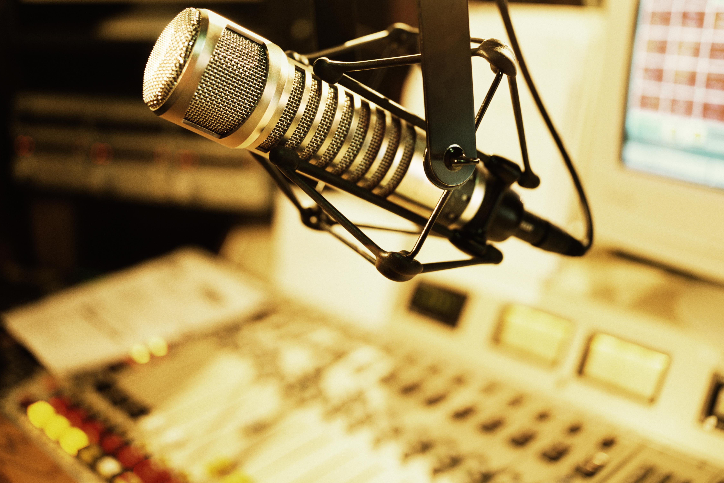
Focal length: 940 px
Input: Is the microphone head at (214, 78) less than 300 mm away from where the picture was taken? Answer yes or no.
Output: No
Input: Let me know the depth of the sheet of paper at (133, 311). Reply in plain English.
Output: In this image, the depth of the sheet of paper at (133, 311) is roughly 941 mm.
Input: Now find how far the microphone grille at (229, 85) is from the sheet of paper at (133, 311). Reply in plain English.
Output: Measured point to point, the sheet of paper at (133, 311) and the microphone grille at (229, 85) are 466 mm apart.
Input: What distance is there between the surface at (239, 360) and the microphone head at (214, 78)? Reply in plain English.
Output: distance from the surface at (239, 360) to the microphone head at (214, 78) is roughly 382 mm
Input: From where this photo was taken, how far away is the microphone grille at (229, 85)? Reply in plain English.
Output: The microphone grille at (229, 85) is at a depth of 551 mm.
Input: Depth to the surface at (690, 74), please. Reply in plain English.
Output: The depth at the surface at (690, 74) is 762 mm.
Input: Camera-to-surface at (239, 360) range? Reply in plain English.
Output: Looking through the camera, the surface at (239, 360) is about 846 mm away.
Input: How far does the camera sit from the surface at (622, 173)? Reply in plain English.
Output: The estimated depth of the surface at (622, 173) from the camera is 814 mm.
